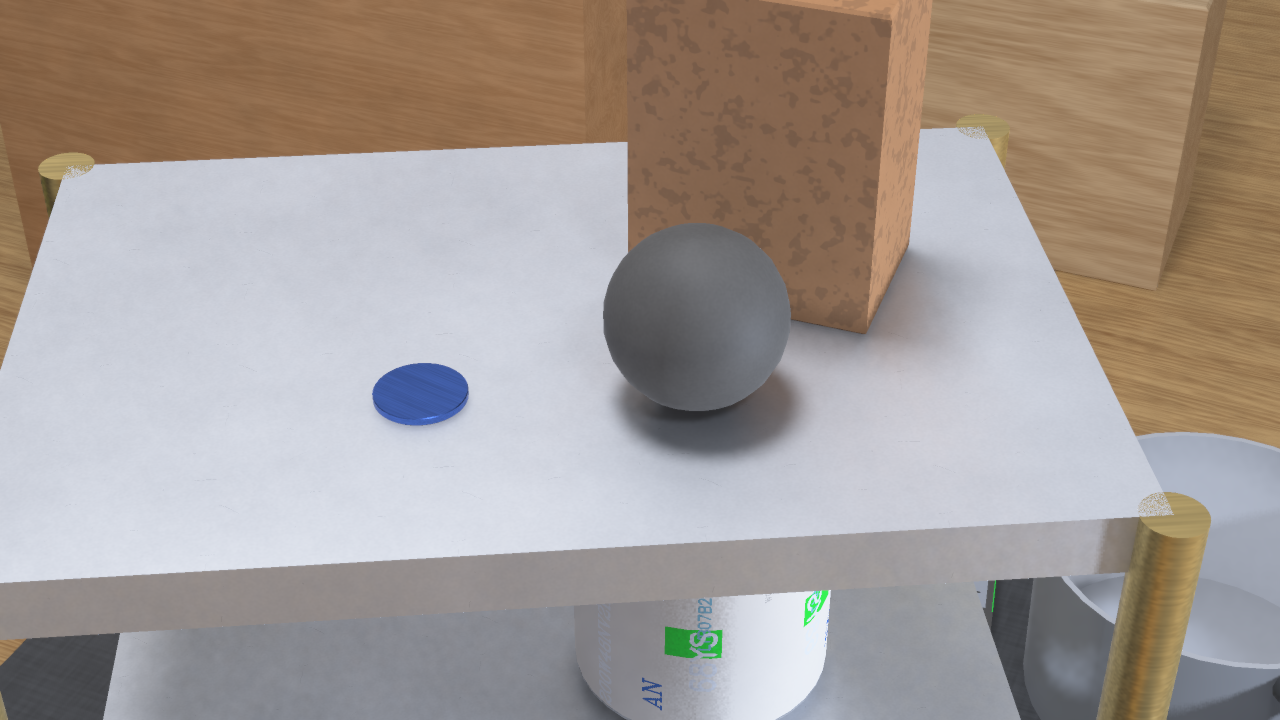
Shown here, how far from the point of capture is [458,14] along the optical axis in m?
1.753

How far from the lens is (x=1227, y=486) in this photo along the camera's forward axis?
0.974 metres

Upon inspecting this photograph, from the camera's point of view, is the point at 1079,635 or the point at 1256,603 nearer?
the point at 1079,635

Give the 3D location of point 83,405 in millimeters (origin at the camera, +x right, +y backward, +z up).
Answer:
(-129, -439, -11)

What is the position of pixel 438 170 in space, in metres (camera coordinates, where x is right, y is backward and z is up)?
(-0.056, -0.529, 0.053)

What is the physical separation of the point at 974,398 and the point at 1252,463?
0.571 m

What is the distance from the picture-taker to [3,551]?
398mm

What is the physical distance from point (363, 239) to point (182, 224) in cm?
5.0

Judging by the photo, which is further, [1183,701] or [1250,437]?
[1250,437]

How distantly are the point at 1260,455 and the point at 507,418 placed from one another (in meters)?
0.626

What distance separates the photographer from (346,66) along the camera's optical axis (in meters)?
1.838

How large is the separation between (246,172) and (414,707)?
0.525ft

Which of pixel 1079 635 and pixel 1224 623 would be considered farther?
pixel 1224 623

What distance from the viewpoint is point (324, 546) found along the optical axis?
399 mm

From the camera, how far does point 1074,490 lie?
0.414m

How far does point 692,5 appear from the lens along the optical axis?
429 millimetres

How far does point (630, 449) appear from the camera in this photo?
426mm

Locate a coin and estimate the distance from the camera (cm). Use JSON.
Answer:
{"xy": [420, 394], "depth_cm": 43.9}
